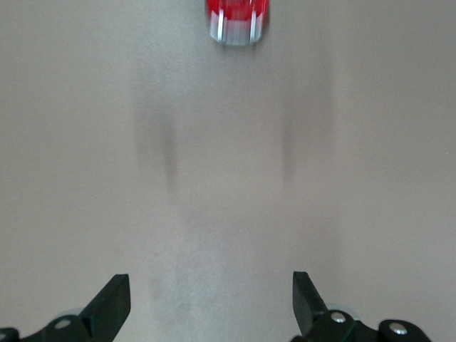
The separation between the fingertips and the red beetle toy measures nineteen centimetres.
